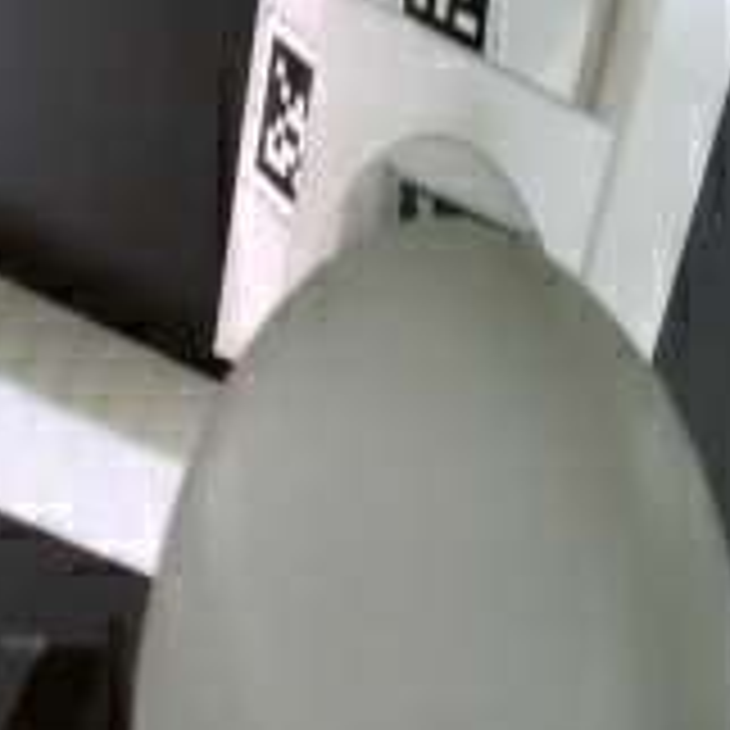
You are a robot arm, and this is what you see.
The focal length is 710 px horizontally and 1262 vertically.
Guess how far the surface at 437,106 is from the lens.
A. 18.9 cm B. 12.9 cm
B
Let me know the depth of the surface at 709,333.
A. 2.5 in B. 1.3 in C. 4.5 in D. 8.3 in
D
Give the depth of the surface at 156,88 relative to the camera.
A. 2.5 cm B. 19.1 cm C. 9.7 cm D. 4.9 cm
B
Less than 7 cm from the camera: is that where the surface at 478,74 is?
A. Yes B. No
B
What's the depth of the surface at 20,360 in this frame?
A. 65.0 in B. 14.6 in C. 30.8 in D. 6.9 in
D
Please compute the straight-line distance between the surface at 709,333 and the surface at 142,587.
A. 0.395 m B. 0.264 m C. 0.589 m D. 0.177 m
D
